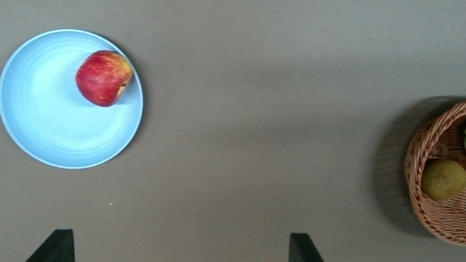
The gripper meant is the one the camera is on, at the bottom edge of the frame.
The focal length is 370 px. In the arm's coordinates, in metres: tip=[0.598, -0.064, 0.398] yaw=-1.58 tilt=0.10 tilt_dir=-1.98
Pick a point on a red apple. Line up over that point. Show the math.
Red apple: at (104, 76)
Spot straight below the gripper: (174, 122)
Gap right in the picture ≈ -0.087 m
Gap up in the picture ≈ 0.073 m
Picture right, in the arm's axes = (cos(yaw), sin(yaw)) = (cos(-1.58), sin(-1.58)) = (-0.009, -1.000)
Picture up, in the arm's axes = (-sin(yaw), cos(yaw)) = (1.000, -0.009)
Move = gap right × picture right + gap up × picture up = -0.087 × (-0.009, -1.000) + 0.073 × (1.000, -0.009) = (0.074, 0.086) m
New position = tip + move = (0.598, -0.064) + (0.074, 0.086) = (0.672, 0.022) m
Length of the move = √(0.074² + 0.086²) = 0.113 m
Already lined up (within 0.02 m)? 0.113 ≥ 0.02, so no
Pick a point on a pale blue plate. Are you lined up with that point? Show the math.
Pale blue plate: at (52, 121)
Spot straight below the gripper: (174, 122)
Gap right in the picture ≈ -0.179 m
Gap up in the picture ≈ 0.008 m
Picture right, in the arm's axes = (cos(yaw), sin(yaw)) = (cos(-1.58), sin(-1.58)) = (-0.009, -1.000)
Picture up, in the arm's axes = (-sin(yaw), cos(yaw)) = (1.000, -0.009)
Move = gap right × picture right + gap up × picture up = -0.179 × (-0.009, -1.000) + 0.008 × (1.000, -0.009) = (0.010, 0.179) m
New position = tip + move = (0.598, -0.064) + (0.010, 0.179) = (0.608, 0.115) m
Length of the move = √(0.010² + 0.179²) = 0.179 m
Lined up (within 0.02 m)? 0.179 ≥ 0.02, so no
